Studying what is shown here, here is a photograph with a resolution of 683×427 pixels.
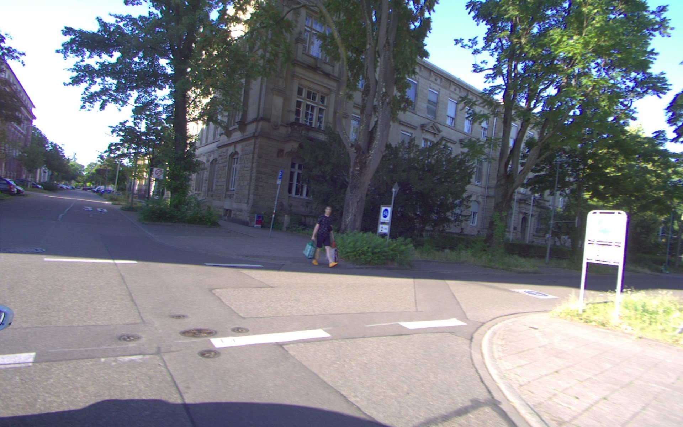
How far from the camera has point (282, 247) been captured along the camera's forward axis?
561 inches

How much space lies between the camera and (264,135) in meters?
23.3

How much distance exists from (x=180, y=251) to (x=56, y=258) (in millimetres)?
3706

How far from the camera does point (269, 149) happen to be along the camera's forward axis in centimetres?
2381

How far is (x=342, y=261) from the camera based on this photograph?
12.8 m

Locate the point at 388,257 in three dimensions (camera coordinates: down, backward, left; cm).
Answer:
(121, -1301, -171)

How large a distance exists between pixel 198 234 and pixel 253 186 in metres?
8.23

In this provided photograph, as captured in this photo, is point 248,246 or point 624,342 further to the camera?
point 248,246

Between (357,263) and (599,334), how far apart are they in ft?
23.8

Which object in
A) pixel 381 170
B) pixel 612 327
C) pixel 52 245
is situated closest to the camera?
pixel 612 327

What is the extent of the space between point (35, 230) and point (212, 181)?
2311 centimetres

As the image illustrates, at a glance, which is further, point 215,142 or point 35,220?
point 215,142

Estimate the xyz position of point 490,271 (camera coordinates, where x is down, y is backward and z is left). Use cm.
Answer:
(226, -1699, -712)

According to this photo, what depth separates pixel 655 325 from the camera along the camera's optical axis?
23.8 ft

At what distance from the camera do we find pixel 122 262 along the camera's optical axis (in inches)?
297

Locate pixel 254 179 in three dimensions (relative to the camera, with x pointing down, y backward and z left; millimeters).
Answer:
(-2787, -23587, 5961)

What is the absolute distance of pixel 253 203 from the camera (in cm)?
2345

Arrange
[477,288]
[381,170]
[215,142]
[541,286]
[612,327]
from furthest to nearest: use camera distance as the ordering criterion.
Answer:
[215,142]
[381,170]
[541,286]
[477,288]
[612,327]

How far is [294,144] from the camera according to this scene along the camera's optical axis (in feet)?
77.3

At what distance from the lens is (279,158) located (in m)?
24.3

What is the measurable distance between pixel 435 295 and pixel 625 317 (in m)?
4.05

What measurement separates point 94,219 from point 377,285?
16353 millimetres
